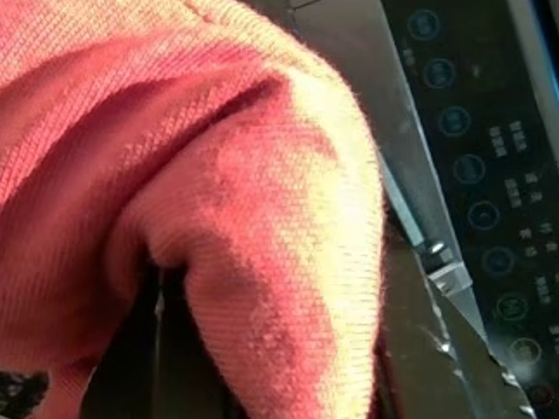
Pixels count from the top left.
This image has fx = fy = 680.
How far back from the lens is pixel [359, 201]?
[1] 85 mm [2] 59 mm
1
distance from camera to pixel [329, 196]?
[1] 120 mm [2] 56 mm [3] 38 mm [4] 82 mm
4
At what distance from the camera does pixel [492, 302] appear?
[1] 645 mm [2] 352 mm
2
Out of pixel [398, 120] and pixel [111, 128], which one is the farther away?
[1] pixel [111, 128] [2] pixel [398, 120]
2
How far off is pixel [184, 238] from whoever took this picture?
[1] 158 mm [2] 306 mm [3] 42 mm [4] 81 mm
4
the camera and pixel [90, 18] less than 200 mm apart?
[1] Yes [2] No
1
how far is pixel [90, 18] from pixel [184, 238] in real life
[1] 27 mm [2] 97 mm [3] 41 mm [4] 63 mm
3
